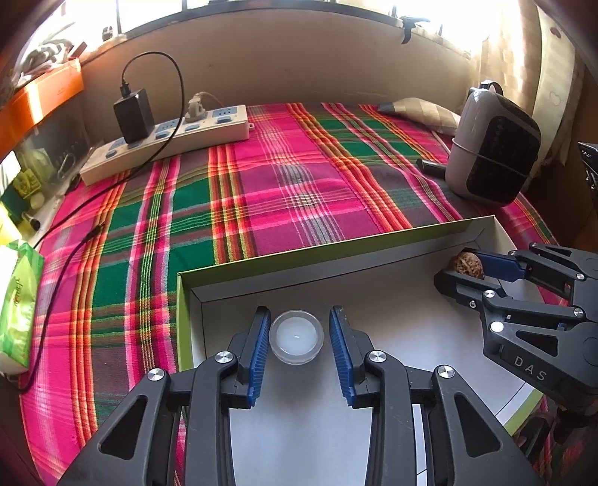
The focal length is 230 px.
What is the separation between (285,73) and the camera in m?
0.34

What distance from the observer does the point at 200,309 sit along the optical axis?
0.13 meters

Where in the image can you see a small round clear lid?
(296,337)

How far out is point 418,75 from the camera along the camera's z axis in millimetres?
361

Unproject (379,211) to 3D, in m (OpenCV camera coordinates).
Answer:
(0.069, -0.037, 0.187)

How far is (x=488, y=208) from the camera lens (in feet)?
0.68

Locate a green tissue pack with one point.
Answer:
[16,298]

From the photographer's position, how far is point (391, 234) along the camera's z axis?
12.5 cm

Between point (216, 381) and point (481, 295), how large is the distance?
5.56 inches

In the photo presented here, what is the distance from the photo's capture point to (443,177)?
8.98 inches

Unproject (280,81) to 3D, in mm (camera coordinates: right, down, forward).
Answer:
(-36, -336, 355)

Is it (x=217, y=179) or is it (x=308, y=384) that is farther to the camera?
(x=217, y=179)

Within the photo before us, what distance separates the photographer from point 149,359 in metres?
0.11

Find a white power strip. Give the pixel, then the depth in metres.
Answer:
[205, 137], 0.234 metres

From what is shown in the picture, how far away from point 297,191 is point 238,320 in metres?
0.12

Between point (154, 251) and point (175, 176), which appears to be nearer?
point (154, 251)

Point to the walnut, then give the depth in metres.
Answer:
(467, 265), 0.129 metres

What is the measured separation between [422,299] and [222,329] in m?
0.13

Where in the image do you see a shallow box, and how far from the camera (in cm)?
[374, 254], 13.6 cm

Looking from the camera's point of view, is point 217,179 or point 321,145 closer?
point 217,179

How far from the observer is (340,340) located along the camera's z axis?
89 millimetres

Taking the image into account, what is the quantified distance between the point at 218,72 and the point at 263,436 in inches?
19.79
